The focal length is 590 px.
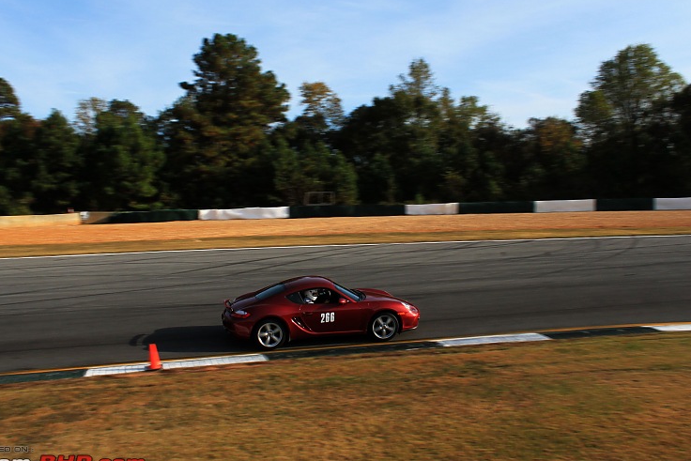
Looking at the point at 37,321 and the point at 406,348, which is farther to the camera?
the point at 37,321

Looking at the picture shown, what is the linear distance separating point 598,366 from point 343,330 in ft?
12.9

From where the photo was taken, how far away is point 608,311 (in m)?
12.0

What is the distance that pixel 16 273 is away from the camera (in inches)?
656

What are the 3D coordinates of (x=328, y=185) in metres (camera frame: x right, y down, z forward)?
(-1.42, -3.68, 48.19)

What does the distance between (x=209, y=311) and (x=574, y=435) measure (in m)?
8.37

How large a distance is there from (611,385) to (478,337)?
331cm

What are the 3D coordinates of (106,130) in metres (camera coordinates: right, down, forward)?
(-19.27, -8.03, 47.59)

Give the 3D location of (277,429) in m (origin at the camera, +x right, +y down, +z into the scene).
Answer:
(-0.65, 1.90, 5.64)

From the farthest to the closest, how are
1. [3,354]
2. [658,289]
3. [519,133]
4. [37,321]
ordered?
[519,133] → [658,289] → [37,321] → [3,354]

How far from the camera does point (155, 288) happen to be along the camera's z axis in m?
14.2

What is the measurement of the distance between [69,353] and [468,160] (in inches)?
1765

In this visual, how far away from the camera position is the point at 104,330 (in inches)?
419

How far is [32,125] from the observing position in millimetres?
49770

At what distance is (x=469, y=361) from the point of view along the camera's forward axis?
816 centimetres

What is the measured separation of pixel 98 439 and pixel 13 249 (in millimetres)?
20488

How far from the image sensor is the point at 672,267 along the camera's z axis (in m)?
16.3

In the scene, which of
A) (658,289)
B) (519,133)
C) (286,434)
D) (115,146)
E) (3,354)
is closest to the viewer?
(286,434)

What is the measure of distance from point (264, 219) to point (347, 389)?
100ft

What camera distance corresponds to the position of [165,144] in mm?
53567

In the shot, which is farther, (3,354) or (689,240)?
(689,240)

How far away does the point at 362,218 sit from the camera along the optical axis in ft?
118

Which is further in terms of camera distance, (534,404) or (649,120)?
(649,120)
